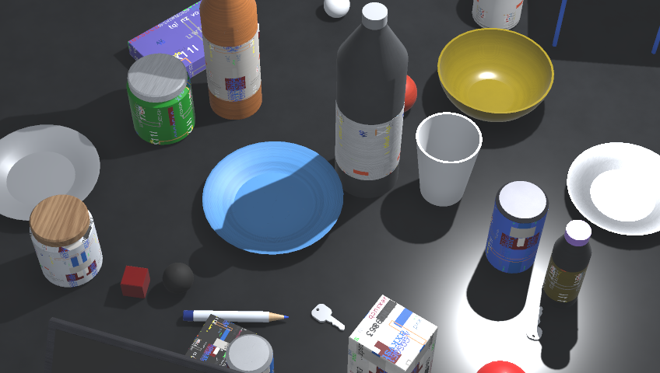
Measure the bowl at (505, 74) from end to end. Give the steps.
Physical size ≈ 16.3 cm
Edge pixels: (438, 74), (553, 74)
Apparent size = 553 - 438 = 115 px
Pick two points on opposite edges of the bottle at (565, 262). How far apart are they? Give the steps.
Physical size ≈ 4.5 cm
Edge pixels: (550, 258), (586, 269)
Apparent size = √((586 - 550)² + (269 - 258)²) = 38 px
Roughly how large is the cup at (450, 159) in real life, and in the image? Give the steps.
Physical size ≈ 12.5 cm
Edge pixels: (447, 113), (454, 203)
Apparent size = √((454 - 447)² + (203 - 113)²) = 90 px
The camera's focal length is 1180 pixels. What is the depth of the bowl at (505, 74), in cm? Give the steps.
Distance from the camera = focal length · physical size / apparent size = 1180 · 16.3 / 115 = 167.3 cm
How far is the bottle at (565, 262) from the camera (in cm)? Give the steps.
Distance from the camera = focal length · physical size / apparent size = 1180 · 4.5 / 38 = 139.7 cm
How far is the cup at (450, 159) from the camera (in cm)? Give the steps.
Distance from the camera = focal length · physical size / apparent size = 1180 · 12.5 / 90 = 163.9 cm
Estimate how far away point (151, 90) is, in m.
1.590
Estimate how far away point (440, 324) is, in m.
1.496
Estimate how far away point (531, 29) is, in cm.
181.1
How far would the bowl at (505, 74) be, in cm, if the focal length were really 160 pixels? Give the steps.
Distance from the camera = focal length · physical size / apparent size = 160 · 16.3 / 115 = 22.7 cm
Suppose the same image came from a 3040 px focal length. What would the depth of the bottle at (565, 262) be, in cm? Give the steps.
Distance from the camera = focal length · physical size / apparent size = 3040 · 4.5 / 38 = 360.0 cm
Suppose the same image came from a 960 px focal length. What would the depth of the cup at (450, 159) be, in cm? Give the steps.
Distance from the camera = focal length · physical size / apparent size = 960 · 12.5 / 90 = 133.3 cm
